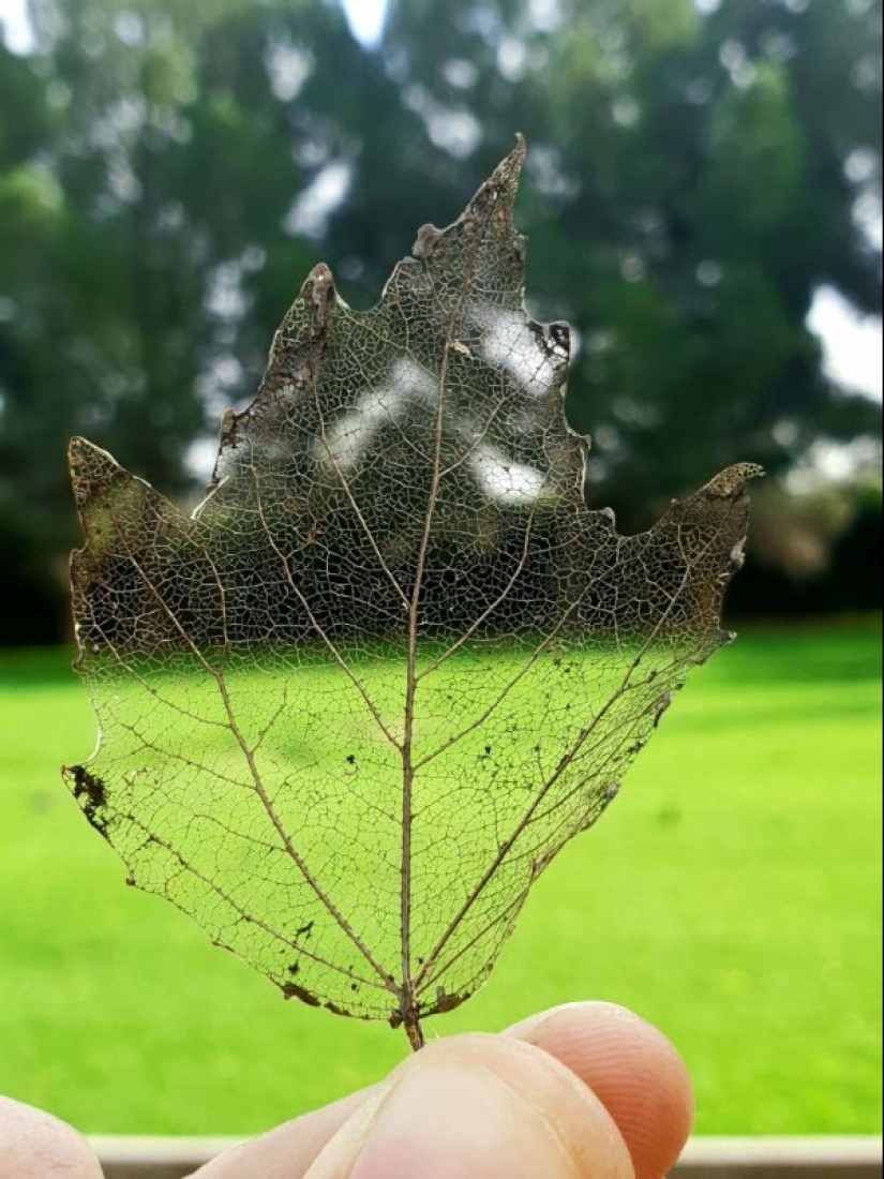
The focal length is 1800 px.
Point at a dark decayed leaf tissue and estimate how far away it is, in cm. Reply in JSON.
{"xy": [386, 637], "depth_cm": 15.7}
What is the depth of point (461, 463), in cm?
15.6
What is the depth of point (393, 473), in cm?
15.6
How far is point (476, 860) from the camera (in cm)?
15.7
